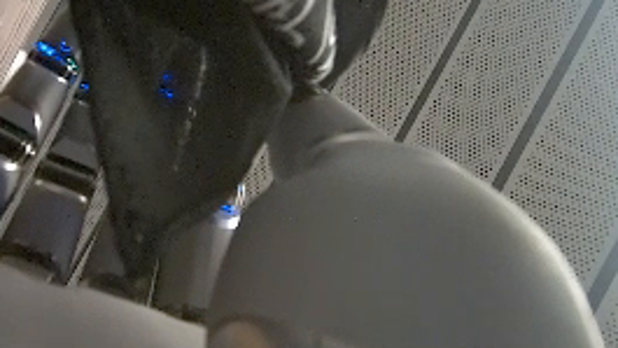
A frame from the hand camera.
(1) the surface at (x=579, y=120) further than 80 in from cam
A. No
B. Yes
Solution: A
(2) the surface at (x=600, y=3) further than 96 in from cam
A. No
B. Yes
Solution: A
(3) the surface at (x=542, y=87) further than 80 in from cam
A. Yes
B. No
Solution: B
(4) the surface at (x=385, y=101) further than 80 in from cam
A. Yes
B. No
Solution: B
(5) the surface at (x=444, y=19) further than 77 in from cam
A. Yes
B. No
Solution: B
